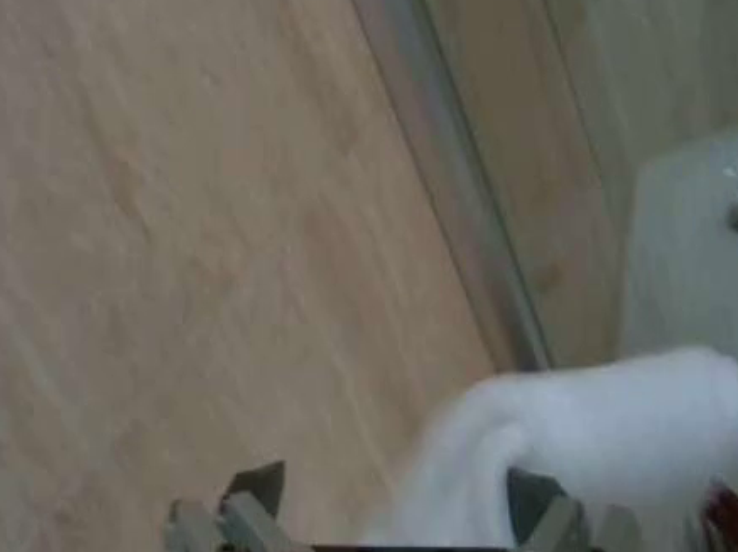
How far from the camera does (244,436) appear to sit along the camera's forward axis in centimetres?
29.6

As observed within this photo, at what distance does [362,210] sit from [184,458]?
0.196m

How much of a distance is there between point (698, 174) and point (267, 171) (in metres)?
1.057

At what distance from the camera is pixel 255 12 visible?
1.164ft

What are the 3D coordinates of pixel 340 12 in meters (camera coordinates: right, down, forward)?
(-0.022, -0.151, 0.429)

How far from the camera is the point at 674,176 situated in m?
1.133

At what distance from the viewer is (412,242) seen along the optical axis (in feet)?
1.503

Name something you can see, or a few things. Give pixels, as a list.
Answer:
- towel [610,417]

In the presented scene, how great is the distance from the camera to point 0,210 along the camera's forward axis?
0.221m

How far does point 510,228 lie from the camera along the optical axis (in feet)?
1.658

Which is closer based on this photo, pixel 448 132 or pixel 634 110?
pixel 448 132

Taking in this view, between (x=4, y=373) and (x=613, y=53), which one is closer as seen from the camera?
(x=4, y=373)

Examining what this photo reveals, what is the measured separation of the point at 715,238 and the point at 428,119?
2.456 ft

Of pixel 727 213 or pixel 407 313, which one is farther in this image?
pixel 727 213

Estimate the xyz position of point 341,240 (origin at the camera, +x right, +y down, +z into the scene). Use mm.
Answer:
(-19, -19, 386)

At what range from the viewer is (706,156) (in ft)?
3.702

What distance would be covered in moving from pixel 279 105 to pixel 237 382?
5.50 inches

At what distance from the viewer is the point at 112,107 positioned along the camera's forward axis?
26.7 centimetres
